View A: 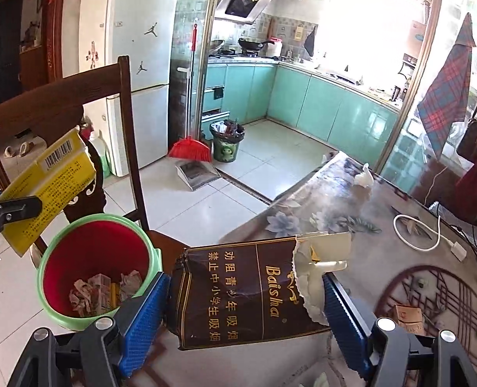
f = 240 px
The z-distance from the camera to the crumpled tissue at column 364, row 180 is fifty-one centimetres.
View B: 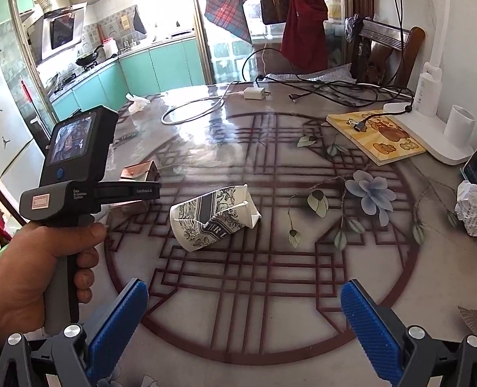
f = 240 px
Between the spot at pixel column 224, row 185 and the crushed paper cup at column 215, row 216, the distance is eleven centimetres.
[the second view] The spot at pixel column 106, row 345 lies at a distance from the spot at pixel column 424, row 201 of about thirty-six centimetres.
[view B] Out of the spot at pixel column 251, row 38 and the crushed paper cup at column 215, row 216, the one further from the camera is the spot at pixel column 251, row 38.
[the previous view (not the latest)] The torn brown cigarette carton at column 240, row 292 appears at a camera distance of nine centimetres.
